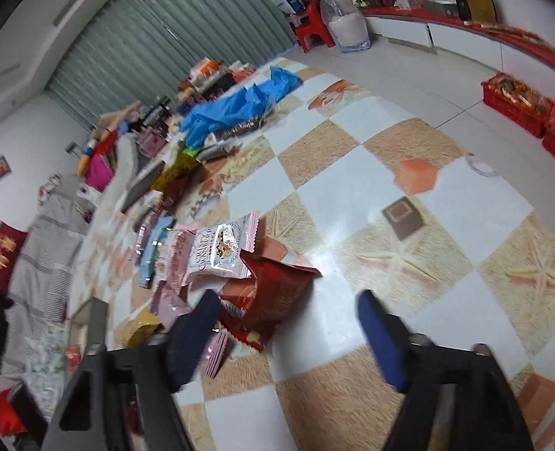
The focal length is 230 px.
Depth to pixel column 159, row 93, please. (Unit: cm) Leave out the unit. 245
Please give distance of pixel column 459, row 300 from the crumpled red bag at column 269, row 294. (Unit: cm) Leave out the unit. 10
Depth reading at the crumpled red bag at column 269, row 294? (Unit: cm) Leave out the unit. 12
For pixel column 437, row 72 and pixel column 448, row 117, which is farther from the camera? pixel column 437, row 72
How far back from the lens is pixel column 459, row 300? (Unit: cm) Leave out the unit. 9
Pixel column 451, row 335 is how far from the camera? (Unit: cm) Leave out the unit. 8
From the viewpoint of this shot, is pixel column 361, row 219 under 8 centimeters away? Nope.
Tell me the distance from the viewpoint to pixel column 185, row 286. (Unit: cm) Leave out the unit. 21
